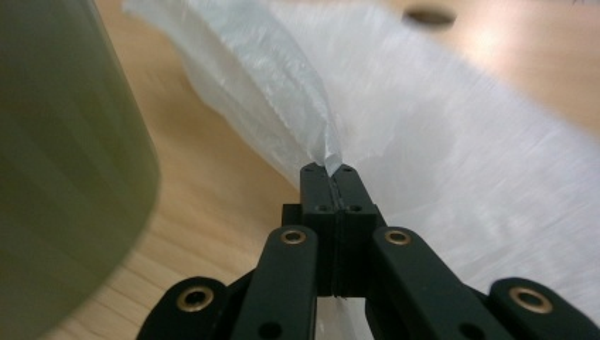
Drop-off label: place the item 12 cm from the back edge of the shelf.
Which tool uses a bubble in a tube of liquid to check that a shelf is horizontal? A spirit level
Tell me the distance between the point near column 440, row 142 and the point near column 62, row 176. 0.19 metres
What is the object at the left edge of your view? It is a blurry, smooth, greenish object with a curved lower edge.
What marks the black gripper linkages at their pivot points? Brass-coloured rings
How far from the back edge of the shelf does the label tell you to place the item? 12 cm
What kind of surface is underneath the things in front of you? A light wood-look surface
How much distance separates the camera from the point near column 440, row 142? 0.19 metres
